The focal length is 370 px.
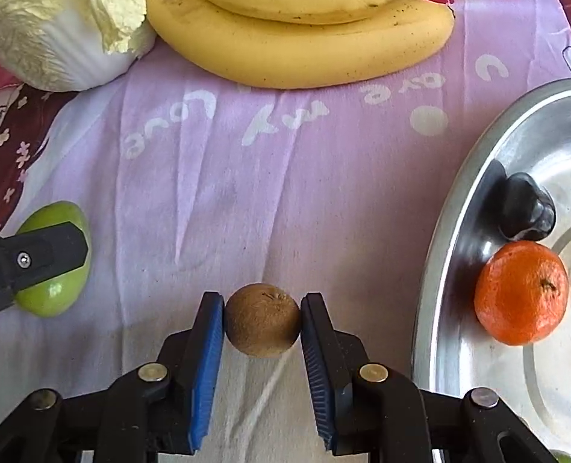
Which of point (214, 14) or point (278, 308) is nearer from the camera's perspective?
point (278, 308)

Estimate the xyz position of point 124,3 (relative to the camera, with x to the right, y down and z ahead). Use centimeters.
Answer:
(-6.1, -8.7, 11.2)

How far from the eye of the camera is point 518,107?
0.127 meters

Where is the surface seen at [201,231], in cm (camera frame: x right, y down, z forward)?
(-3.8, 0.0, 16.5)

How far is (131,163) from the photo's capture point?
0.180 m

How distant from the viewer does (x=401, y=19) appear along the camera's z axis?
0.159 metres

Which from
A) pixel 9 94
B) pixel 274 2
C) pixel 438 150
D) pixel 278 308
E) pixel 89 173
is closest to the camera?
pixel 278 308

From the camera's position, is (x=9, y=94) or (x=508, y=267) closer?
(x=508, y=267)

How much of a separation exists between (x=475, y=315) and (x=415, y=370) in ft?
0.141

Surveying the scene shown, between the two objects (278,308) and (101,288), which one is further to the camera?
(101,288)

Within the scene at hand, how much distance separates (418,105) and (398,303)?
0.096 metres

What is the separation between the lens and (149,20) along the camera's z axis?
158 millimetres

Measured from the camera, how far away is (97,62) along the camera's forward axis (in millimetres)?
164

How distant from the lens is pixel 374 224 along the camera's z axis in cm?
15.5

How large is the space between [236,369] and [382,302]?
6.6 centimetres

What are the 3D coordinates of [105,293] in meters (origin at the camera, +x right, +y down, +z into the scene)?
(-0.087, 0.031, 0.163)

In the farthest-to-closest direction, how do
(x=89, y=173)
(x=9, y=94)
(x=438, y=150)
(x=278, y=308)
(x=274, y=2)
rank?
(x=9, y=94), (x=89, y=173), (x=438, y=150), (x=274, y=2), (x=278, y=308)

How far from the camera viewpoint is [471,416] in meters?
0.068

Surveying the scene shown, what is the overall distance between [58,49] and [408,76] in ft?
0.591

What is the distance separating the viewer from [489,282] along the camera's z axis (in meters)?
0.122

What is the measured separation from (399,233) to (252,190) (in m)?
0.068

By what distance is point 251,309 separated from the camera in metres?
0.115

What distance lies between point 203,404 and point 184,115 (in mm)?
149
